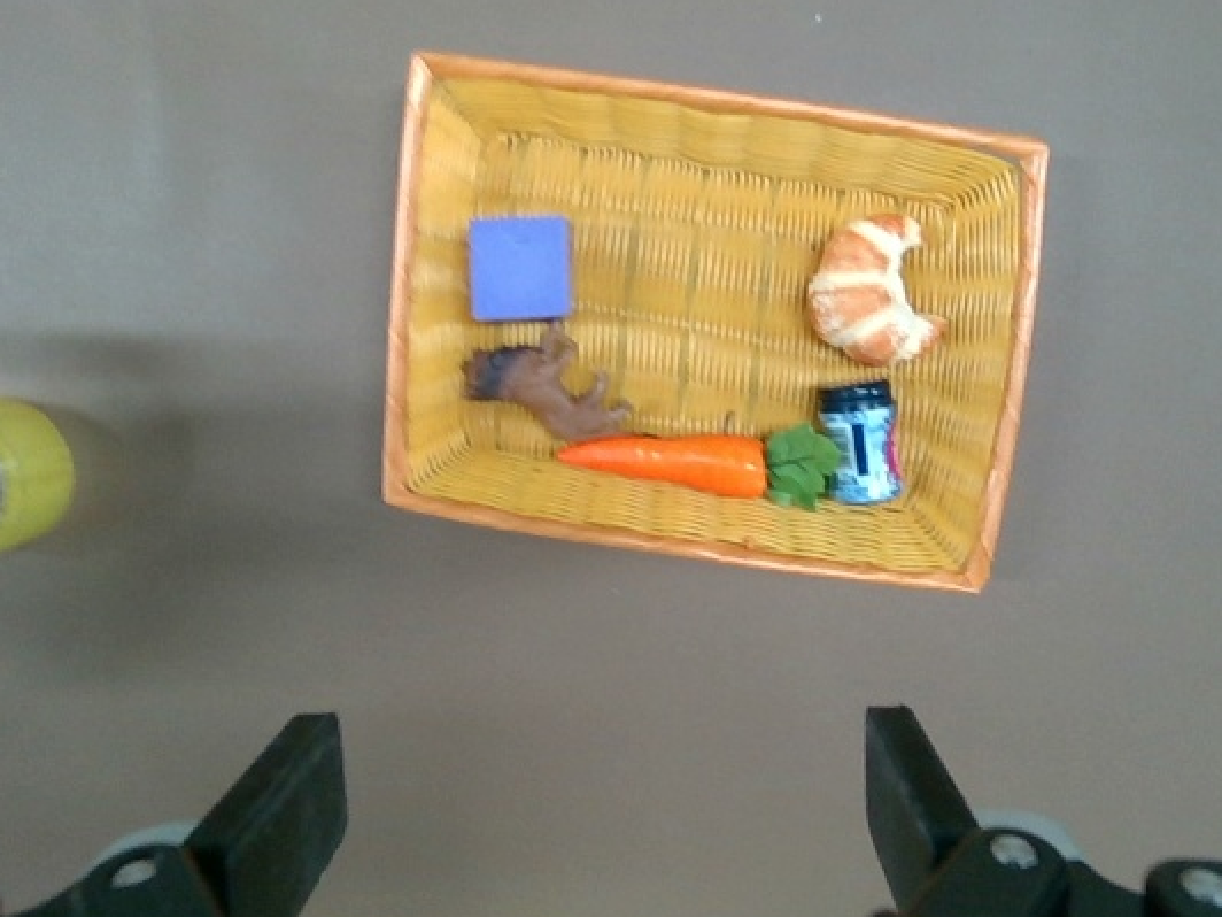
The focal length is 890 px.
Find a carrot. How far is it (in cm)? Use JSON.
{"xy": [710, 463], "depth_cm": 58.4}
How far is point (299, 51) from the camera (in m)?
0.599
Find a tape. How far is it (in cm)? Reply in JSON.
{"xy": [1, 465], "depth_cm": 57.1}
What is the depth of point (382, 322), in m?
0.614
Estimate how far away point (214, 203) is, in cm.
61.0
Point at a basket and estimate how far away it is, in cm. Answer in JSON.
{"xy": [704, 198], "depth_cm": 59.9}
